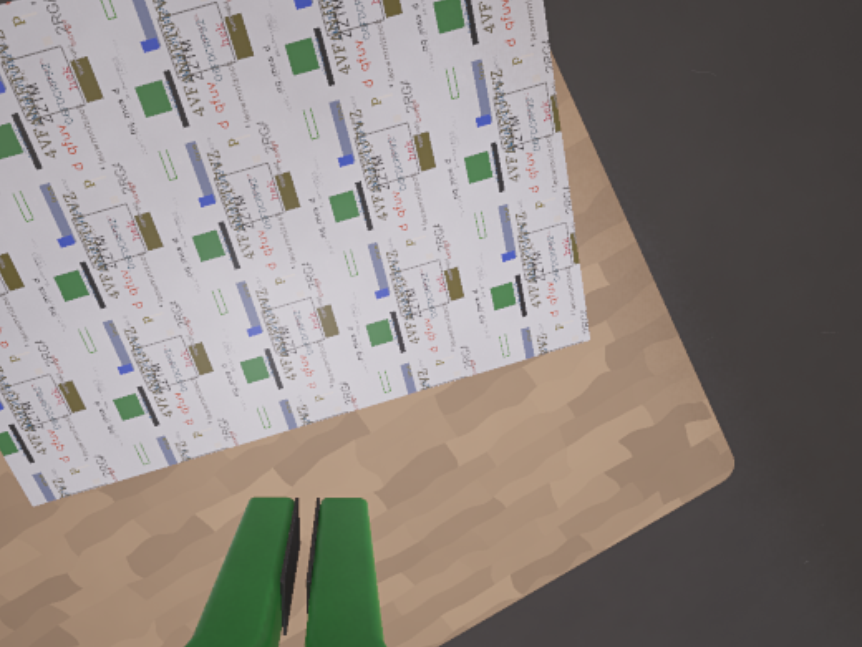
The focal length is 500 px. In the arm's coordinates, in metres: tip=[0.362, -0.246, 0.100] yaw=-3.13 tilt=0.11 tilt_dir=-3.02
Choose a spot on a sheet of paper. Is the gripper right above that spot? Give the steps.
Sheet of paper: at (226, 186)
Spot straight below the gripper: (307, 308)
Offset right in the image ≈ -0.033 m
Offset up in the image ≈ 0.056 m
Image right, in the arm's axes = (cos(yaw), sin(yaw)) = (cos(-3.13), sin(-3.13)) = (-1.000, -0.012)
Image up, in the arm's axes = (-sin(yaw), cos(yaw)) = (0.012, -1.000)
Move = offset right * image right + offset up * image up = -0.033 * (-1.000, -0.012) + 0.056 * (0.012, -1.000) = (0.034, -0.056) m
Target = tip + move = (0.362, -0.246) + (0.034, -0.056) = (0.396, -0.302) m
Length of the move = sqrt(0.034^2 + (-0.056)^2) = 0.066 m
Lined up (within 0.02 m)? 0.066 >= 0.02, so no
